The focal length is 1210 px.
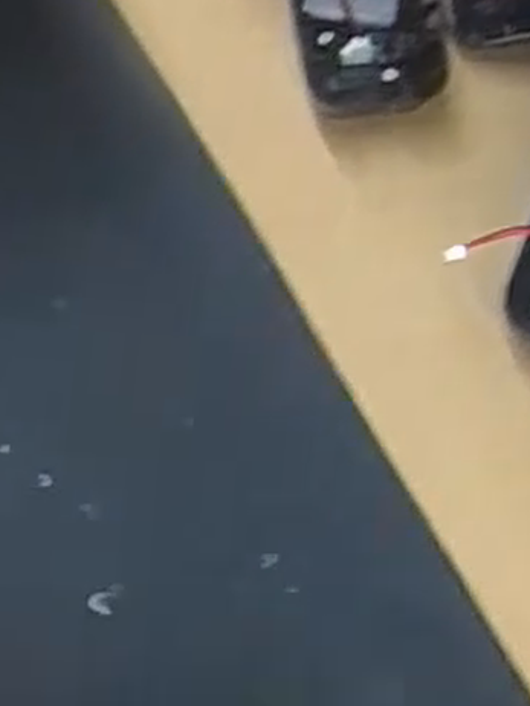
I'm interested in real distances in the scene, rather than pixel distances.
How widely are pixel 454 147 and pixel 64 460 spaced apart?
0.508 feet

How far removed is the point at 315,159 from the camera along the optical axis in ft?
1.234

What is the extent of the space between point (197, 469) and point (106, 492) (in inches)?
0.97

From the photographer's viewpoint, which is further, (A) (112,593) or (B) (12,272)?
(B) (12,272)

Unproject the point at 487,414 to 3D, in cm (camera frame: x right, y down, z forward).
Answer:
(6.0, 1.7, 33.3)

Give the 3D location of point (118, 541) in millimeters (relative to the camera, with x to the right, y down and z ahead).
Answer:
(-38, 48, 307)

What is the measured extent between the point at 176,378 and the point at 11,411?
45 millimetres

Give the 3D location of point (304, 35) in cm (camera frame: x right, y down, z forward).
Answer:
(1.2, -9.6, 38.3)

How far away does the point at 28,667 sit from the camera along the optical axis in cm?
29.2

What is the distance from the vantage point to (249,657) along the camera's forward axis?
29.5 centimetres

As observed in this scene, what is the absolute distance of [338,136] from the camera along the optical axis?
0.378 m

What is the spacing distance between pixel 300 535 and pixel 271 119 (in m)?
0.136

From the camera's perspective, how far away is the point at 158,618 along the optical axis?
299 millimetres

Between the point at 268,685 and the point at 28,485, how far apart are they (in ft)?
0.265

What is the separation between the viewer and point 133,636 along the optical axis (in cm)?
29.7

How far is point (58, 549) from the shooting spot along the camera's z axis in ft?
1.003

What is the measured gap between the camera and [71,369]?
324 millimetres

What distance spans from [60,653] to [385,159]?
17.9 cm

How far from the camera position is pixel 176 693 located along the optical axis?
29.1 centimetres
